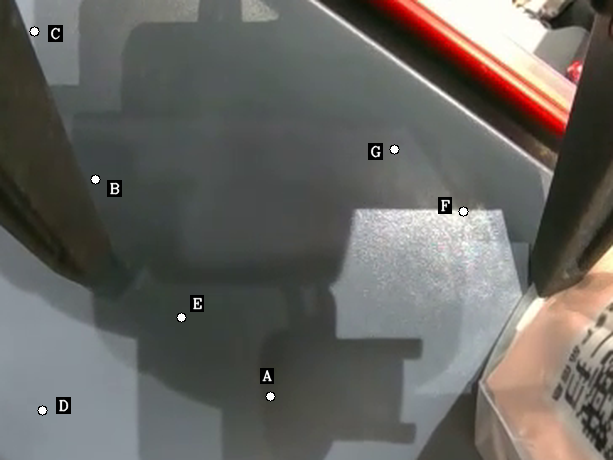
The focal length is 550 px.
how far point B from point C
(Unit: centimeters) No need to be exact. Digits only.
4
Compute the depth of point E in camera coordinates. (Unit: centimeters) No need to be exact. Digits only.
13
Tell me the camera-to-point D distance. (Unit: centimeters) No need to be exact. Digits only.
14
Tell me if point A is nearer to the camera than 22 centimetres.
yep
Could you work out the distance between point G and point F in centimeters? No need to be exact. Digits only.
2
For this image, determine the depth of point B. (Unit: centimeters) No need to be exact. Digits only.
13
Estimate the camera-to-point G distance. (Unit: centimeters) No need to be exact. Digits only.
13
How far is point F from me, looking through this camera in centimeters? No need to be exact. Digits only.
13
